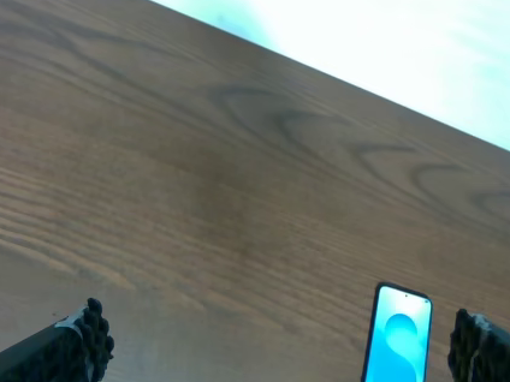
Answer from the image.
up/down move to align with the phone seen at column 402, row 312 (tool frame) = down: 25.8 cm
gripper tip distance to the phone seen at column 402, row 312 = 41.3 cm
